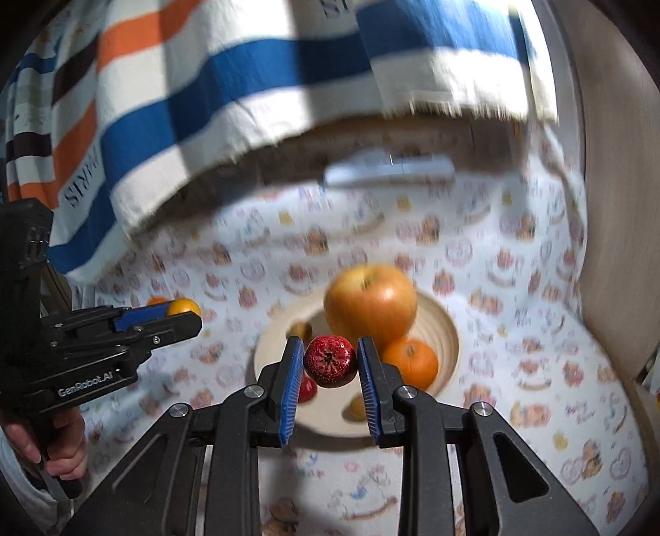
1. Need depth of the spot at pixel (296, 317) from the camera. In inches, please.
roughly 11.5 in
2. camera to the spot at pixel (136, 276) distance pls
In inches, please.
roughly 14.4 in
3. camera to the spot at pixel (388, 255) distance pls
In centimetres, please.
roughly 29.7 cm
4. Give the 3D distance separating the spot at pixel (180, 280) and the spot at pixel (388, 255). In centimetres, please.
roughly 31.5 cm
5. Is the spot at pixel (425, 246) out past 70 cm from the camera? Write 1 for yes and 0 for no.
0
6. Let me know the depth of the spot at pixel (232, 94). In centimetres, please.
roughly 16.9 cm
